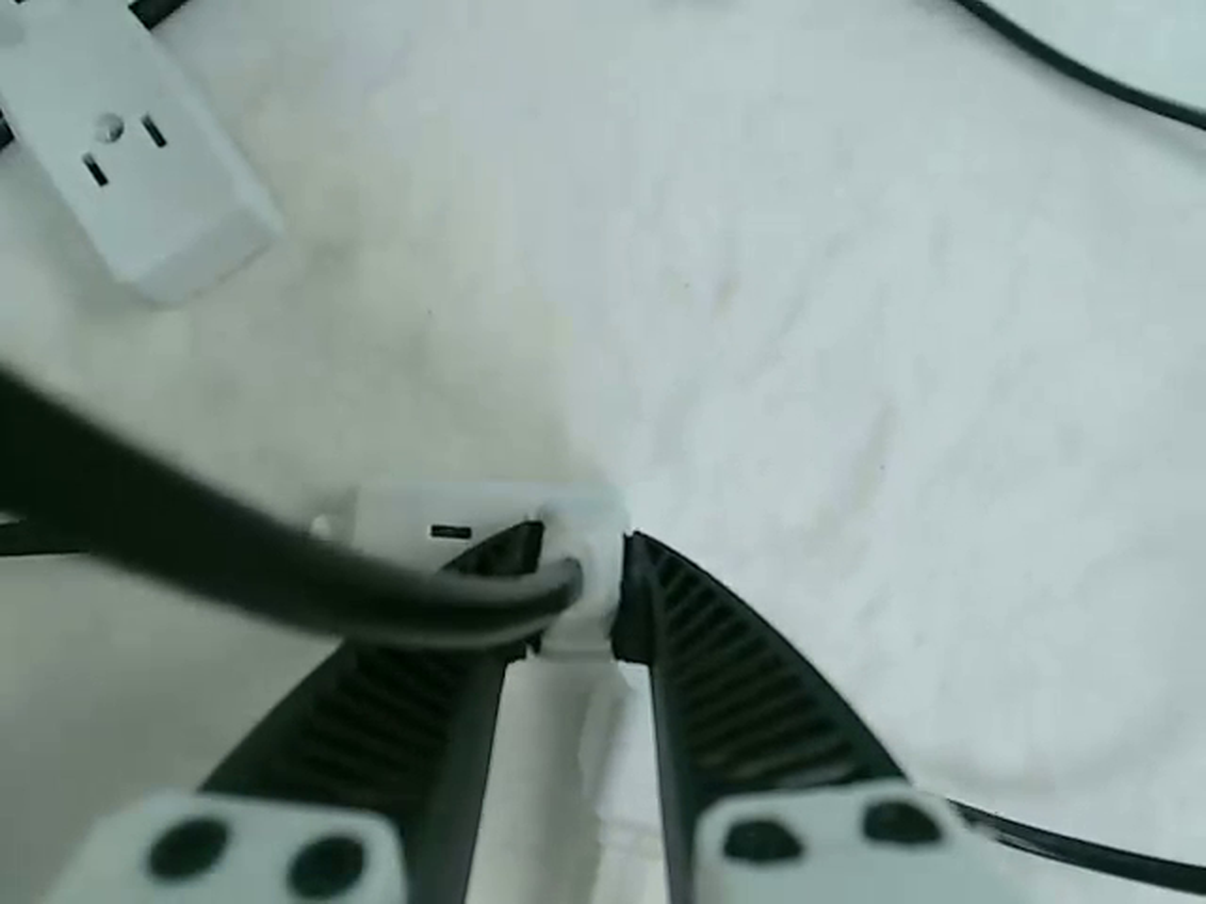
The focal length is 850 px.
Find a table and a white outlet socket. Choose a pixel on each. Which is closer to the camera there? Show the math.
Table: at (903, 283), depth ~ 17.3 cm
White outlet socket: at (132, 159), depth ~ 14.9 cm
Compare the depths: 14.9 < 17.3
Closer: white outlet socket
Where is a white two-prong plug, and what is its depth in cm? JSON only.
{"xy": [596, 588], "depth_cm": 12.5}
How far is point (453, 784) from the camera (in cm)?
8.7
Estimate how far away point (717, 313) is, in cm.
17.0
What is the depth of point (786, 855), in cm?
7.5
